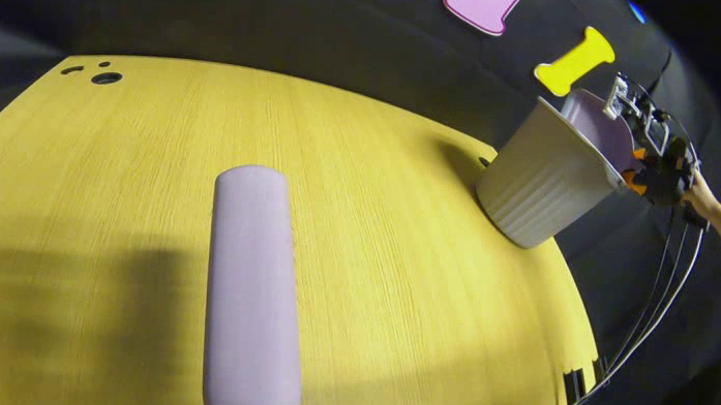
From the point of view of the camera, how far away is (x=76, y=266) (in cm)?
19.4

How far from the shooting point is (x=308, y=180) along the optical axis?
40.8 cm

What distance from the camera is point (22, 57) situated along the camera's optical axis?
334mm

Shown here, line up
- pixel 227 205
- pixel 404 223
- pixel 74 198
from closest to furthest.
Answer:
1. pixel 227 205
2. pixel 74 198
3. pixel 404 223

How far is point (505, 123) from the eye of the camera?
0.804 m

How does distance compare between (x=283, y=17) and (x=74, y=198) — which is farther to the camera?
(x=283, y=17)

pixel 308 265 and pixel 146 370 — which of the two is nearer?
pixel 146 370

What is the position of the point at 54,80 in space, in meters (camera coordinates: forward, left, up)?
(0.353, 0.474, 0.287)

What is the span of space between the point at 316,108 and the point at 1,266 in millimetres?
525

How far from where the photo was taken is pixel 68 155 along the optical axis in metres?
0.266

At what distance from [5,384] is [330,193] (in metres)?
0.406

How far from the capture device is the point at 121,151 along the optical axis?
305mm

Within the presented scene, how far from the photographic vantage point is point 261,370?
0.091 meters

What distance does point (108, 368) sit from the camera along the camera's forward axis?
0.509ft

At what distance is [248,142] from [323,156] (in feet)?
0.344

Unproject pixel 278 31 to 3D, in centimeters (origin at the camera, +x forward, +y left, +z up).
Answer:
(53.3, 11.4, 36.8)

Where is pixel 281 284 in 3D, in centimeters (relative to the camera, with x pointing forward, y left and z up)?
(11.6, 2.8, -3.4)

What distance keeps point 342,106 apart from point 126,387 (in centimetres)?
59.8

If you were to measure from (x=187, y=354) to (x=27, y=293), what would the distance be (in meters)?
0.154

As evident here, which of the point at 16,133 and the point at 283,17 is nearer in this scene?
the point at 16,133

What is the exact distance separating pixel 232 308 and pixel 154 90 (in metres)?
0.482

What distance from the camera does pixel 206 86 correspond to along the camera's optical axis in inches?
18.98

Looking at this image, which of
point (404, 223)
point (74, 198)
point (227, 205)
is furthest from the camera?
point (404, 223)
